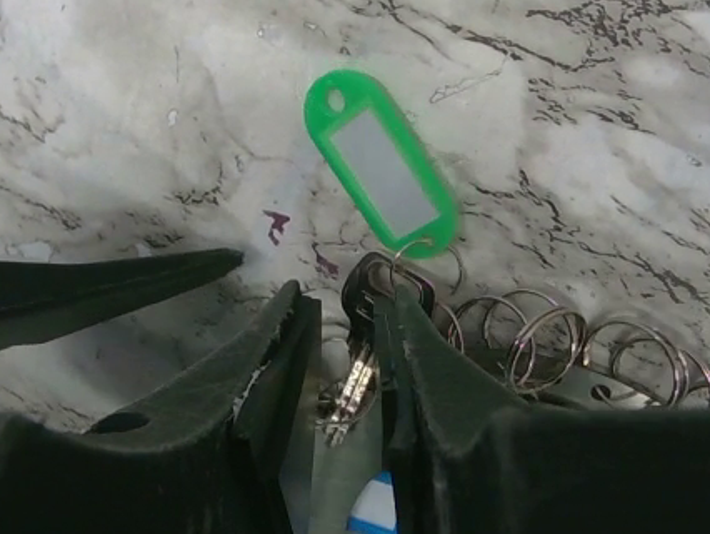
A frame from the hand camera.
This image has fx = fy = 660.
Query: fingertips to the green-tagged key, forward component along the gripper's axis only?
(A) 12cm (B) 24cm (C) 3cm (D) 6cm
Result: (C)
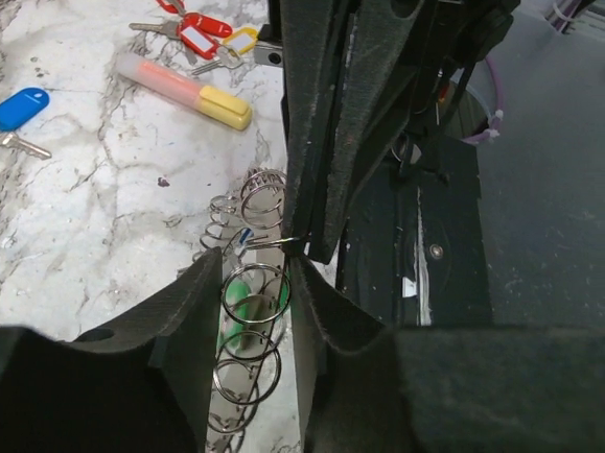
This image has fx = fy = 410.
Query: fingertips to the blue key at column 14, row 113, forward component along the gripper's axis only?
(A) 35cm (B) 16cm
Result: (B)
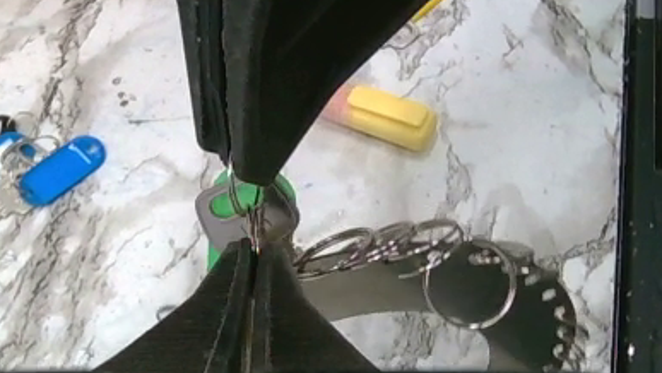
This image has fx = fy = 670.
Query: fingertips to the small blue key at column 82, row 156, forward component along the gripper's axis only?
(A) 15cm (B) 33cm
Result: (A)
